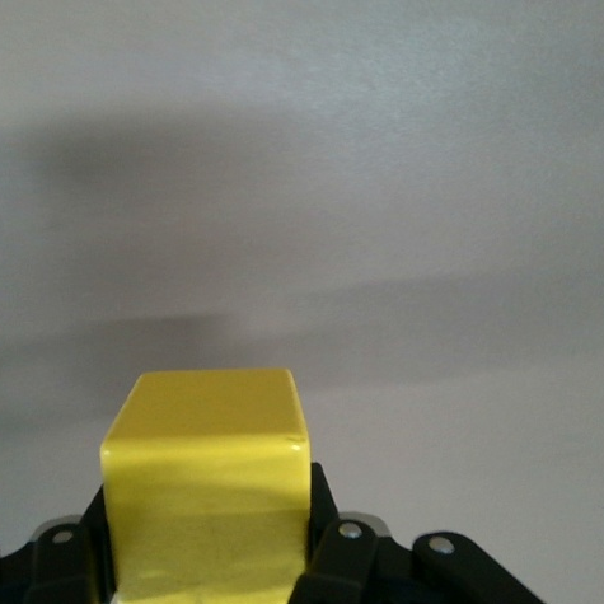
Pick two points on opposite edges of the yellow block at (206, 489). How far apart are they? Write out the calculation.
True size ≈ 4.9 cm
Edges: (105, 491), (310, 488)
Size in the image = √((310 − 105)² + (491 − 488)²) = 205 px
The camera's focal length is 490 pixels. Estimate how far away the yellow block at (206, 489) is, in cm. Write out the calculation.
Depth = focal length × true size / size in the image = 490 × 4.9 / 205 = 11.7 cm
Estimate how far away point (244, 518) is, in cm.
11.7
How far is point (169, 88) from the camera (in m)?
0.197
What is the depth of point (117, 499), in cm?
11.8
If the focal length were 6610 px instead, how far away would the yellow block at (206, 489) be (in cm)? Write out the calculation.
Depth = focal length × true size / size in the image = 6610 × 4.9 / 205 = 158.0 cm
